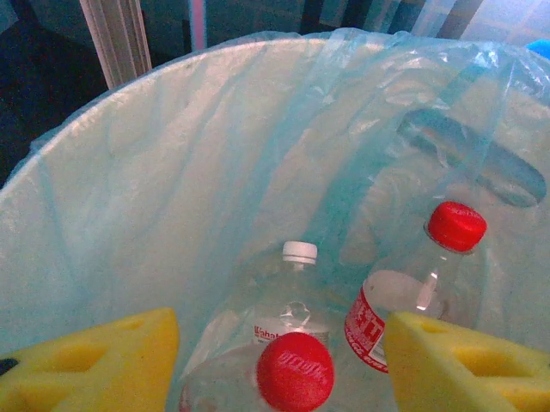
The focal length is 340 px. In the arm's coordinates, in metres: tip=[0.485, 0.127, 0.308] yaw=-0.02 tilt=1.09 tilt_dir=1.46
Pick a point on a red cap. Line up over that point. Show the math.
Red cap: at (295, 369)
Where the gripper would land: (259, 360)
Error right in the image ≈ 0.014 m
Error up in the image ≈ -0.003 m
Image right, in the arm's axes = (cos(yaw), sin(yaw)) = (cos(-0.02), sin(-0.02)) = (1.000, -0.020)
Image up, in the arm's axes = (-sin(yaw), cos(yaw)) = (0.020, 1.000)
Move = error right × image right + error up × image up = 0.014 × (1.000, -0.020) + (-0.003) × (0.020, 1.000) = (0.014, -0.003) m
New position = tip + move = (0.485, 0.127) + (0.014, -0.003) = (0.499, 0.124) m
Length of the move = √(0.014² + (-0.003)²) = 0.014 m
Lined up already (within 0.02 m)? 0.014 < 0.02, so yes
